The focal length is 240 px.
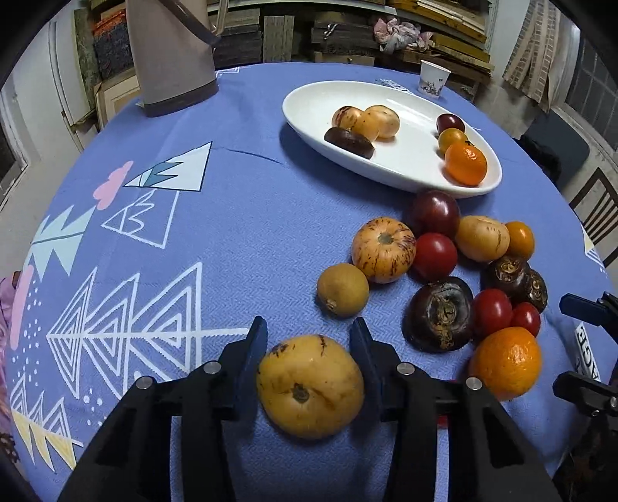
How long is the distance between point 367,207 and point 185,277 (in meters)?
0.143

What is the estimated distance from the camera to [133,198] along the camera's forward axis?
184 millimetres

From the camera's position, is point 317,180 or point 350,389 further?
point 317,180

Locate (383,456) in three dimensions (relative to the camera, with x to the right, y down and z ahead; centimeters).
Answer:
(3.8, 10.1, 8.9)

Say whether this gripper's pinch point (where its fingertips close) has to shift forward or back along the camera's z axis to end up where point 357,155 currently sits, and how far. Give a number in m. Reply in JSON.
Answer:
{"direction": "forward", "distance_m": 0.025}

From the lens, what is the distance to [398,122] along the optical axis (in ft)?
0.701

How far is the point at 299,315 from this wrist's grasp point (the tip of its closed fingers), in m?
0.008

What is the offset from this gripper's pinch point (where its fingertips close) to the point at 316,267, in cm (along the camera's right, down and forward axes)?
(0.4, -3.2, 1.9)

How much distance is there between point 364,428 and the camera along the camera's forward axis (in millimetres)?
99

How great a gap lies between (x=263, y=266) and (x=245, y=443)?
0.349 feet

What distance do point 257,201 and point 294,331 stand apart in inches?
4.14

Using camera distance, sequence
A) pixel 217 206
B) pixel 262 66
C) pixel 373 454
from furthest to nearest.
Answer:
pixel 262 66, pixel 217 206, pixel 373 454

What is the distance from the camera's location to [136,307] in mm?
127

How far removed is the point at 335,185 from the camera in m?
0.192

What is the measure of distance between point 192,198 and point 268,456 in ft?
0.644

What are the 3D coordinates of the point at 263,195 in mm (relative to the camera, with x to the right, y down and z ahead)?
(-38, -54, 183)

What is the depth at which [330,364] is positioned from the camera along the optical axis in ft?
0.288

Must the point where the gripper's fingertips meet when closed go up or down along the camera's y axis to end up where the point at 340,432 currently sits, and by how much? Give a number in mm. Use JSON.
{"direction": "down", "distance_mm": 52}

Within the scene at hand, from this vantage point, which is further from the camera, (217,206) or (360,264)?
(217,206)

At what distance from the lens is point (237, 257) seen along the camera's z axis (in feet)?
0.498

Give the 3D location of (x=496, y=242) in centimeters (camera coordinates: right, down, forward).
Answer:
(12.7, -1.4, 12.5)

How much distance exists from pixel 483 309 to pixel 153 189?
28.6 centimetres

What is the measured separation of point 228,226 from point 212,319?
0.231 feet

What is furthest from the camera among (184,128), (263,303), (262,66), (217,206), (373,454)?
(262,66)

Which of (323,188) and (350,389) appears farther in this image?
(323,188)

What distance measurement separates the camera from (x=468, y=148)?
17.2cm

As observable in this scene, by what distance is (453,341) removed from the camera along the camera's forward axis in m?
0.108
